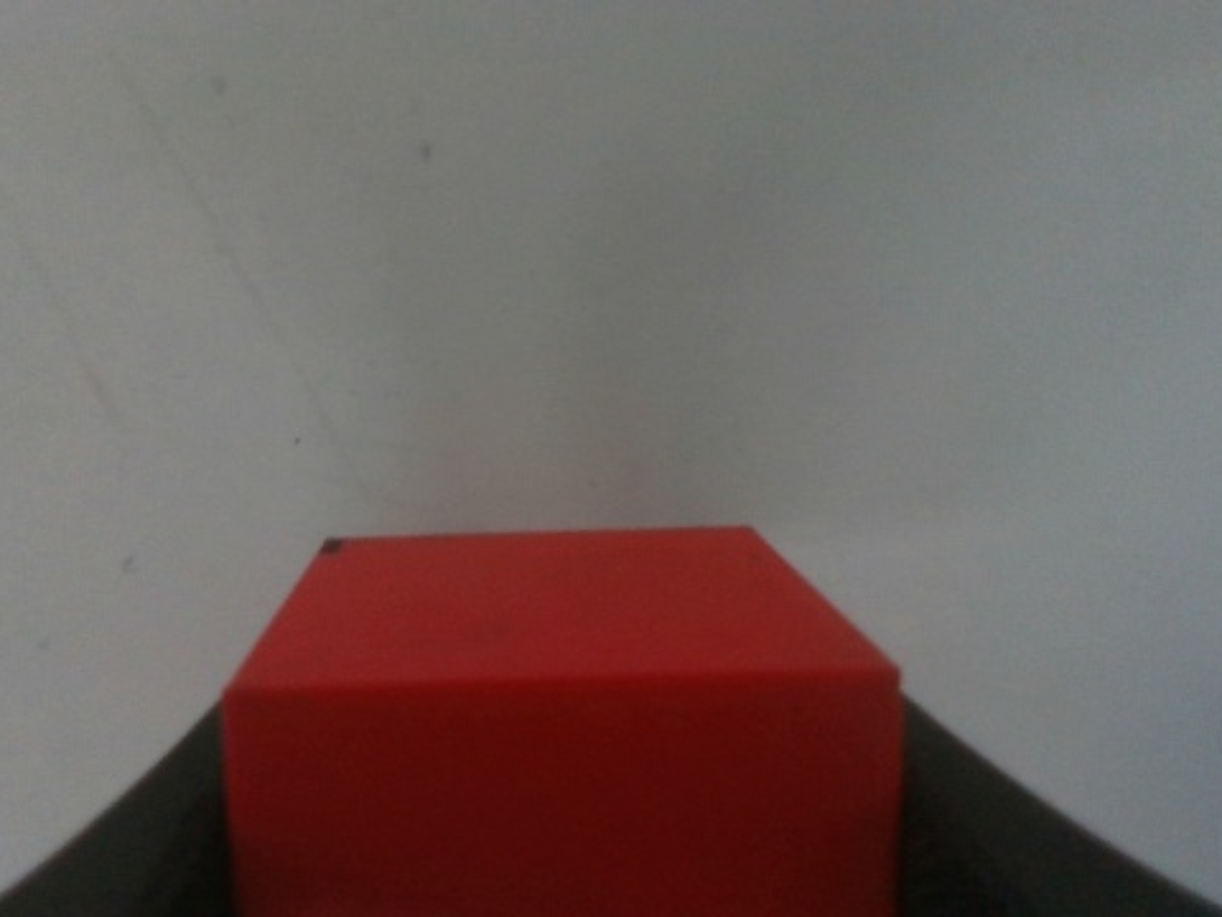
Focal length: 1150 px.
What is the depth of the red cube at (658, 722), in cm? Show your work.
Physical size ≈ 5.7 cm
Edge pixels: (225, 722), (902, 722)
Apparent size = 902 − 225 = 677 px
Depth = focal length × physical size ÷ apparent size = 1150 × 5.7 ÷ 677 = 9.7 cm
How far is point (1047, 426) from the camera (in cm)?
18.4
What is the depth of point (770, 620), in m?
0.116
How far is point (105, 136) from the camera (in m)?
0.168
